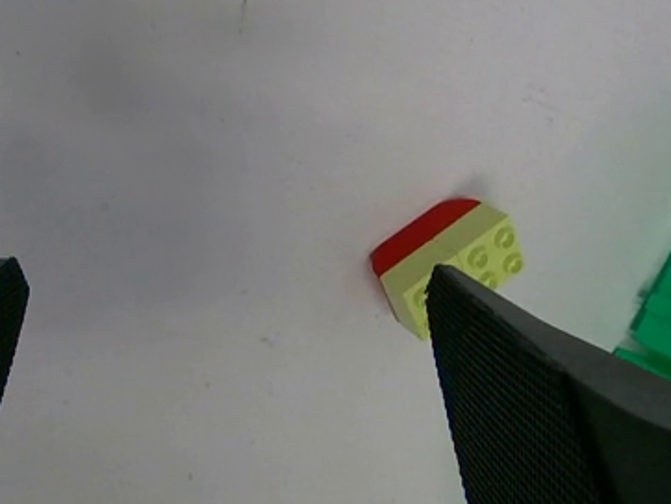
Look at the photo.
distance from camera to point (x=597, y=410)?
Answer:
In camera coordinates, point (x=597, y=410) has a depth of 8.2 cm.
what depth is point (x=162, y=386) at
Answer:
The picture puts point (x=162, y=386) at a depth of 32.6 cm.
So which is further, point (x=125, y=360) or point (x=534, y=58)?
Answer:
In terms of distance to the camera, between point (x=125, y=360) and point (x=534, y=58) the larger belongs to point (x=534, y=58).
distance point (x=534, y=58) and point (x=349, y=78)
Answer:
The Euclidean distance from point (x=534, y=58) to point (x=349, y=78) measures 10.6 cm.
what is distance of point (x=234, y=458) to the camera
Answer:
From where the picture was taken, point (x=234, y=458) is about 36.3 cm away.
